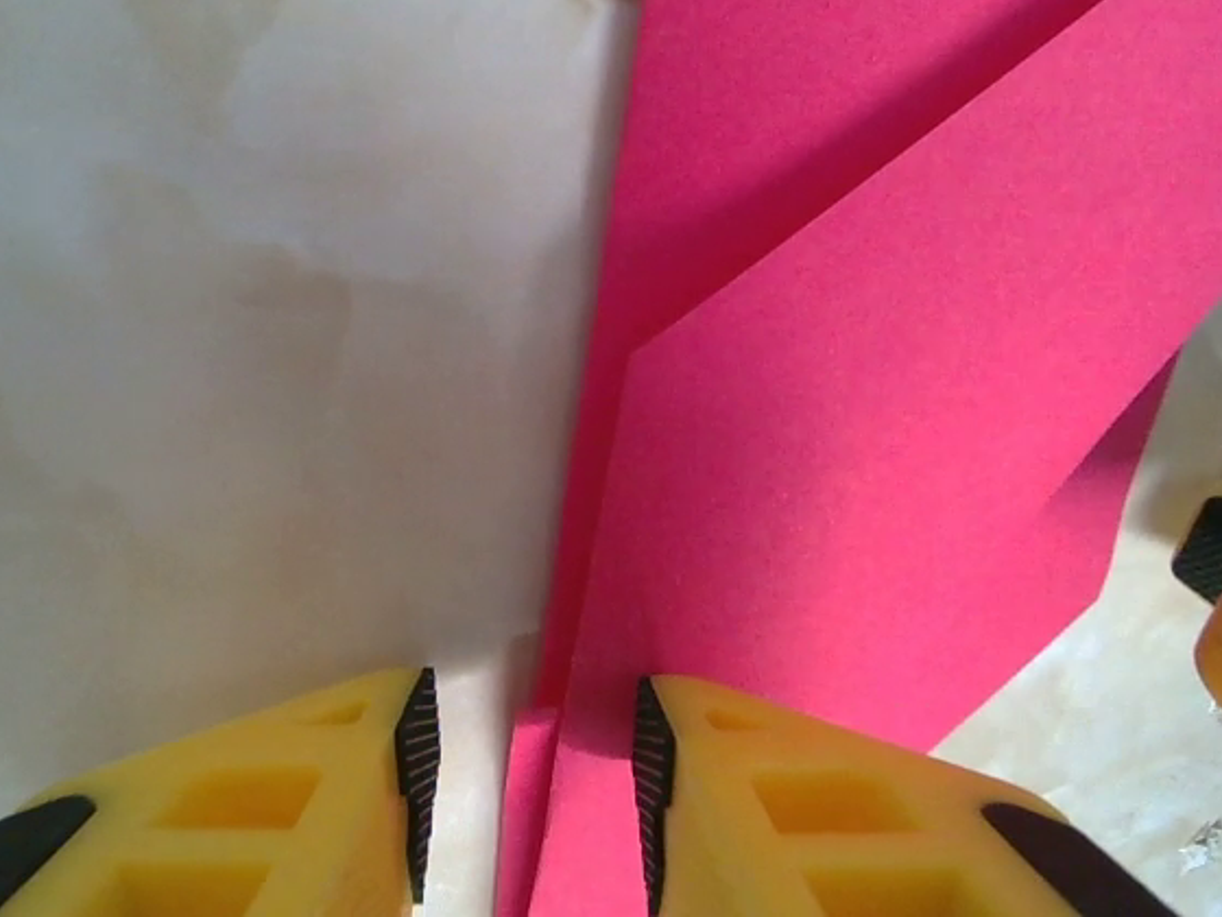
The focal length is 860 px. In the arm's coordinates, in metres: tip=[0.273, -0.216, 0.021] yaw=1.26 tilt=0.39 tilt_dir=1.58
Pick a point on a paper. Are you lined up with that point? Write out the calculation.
Paper: at (854, 511)
Where the gripper would land: (512, 670)
Offset right in the image ≈ 0.045 m
Offset up in the image ≈ 0.014 m
Image right, in the arm's axes = (cos(yaw), sin(yaw)) = (cos(1.26), sin(1.26)) = (0.306, 0.952)
Image up, in the arm's axes = (-sin(yaw), cos(yaw)) = (-0.952, 0.306)
Move = offset right × image right + offset up × image up = 0.045 × (0.306, 0.952) + 0.014 × (-0.952, 0.306) = (0.000, 0.047) m
New position = tip + move = (0.273, -0.216) + (0.000, 0.047) = (0.273, -0.169) m
Distance to move = √(0.000² + 0.047²) = 0.047 m
Lined up (within 0.02 m)? 0.047 ≥ 0.02, so no
